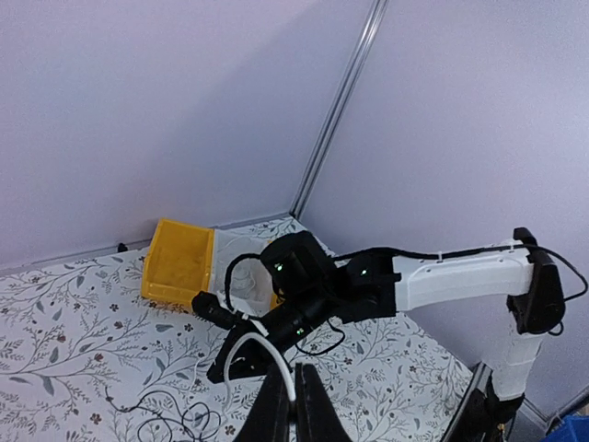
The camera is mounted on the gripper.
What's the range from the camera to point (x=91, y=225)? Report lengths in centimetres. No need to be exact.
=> It's 56 cm away.
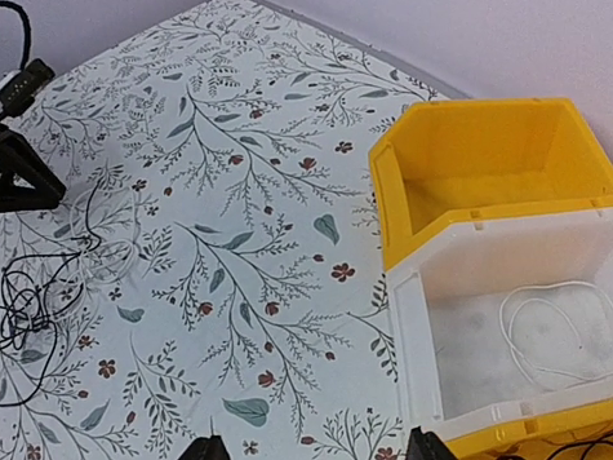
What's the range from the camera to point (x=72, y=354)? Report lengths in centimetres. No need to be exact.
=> It's 32 cm away.
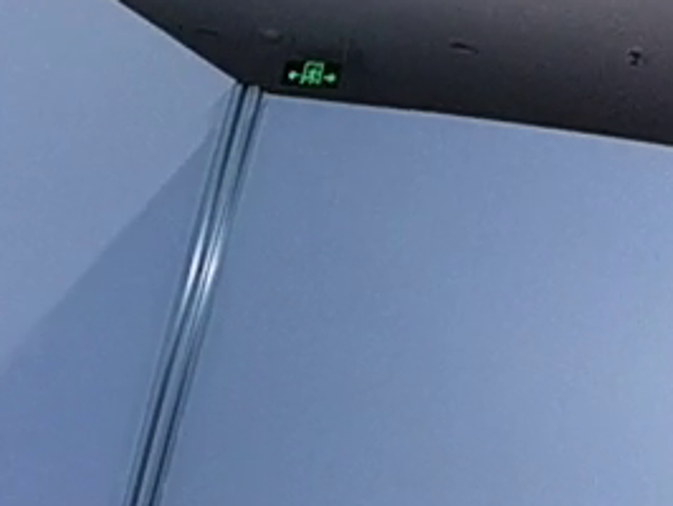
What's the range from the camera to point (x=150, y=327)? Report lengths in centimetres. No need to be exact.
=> It's 95 cm away.
